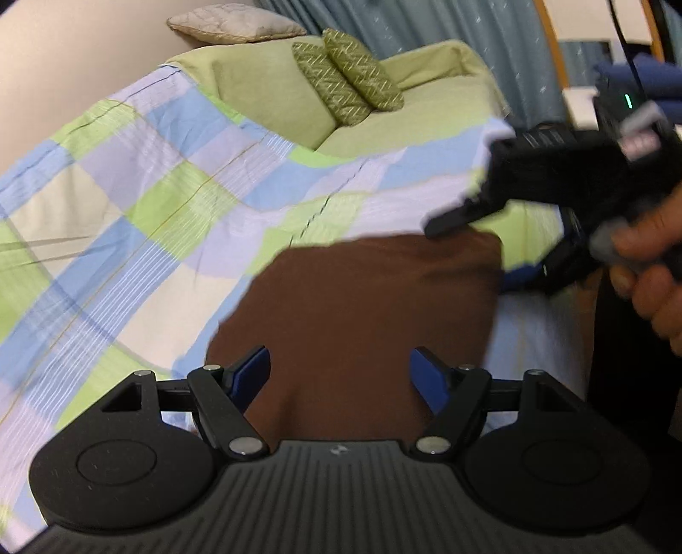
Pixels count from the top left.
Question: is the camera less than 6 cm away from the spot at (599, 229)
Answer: No

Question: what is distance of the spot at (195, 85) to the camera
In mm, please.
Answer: Approximately 566 mm

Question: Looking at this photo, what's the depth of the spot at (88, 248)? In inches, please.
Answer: Approximately 15.0 in

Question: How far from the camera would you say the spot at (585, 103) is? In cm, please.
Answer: Approximately 46.9 cm

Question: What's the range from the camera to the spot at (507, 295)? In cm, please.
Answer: Approximately 20.3 cm

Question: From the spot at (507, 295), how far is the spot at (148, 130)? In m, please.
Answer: Approximately 0.646 m

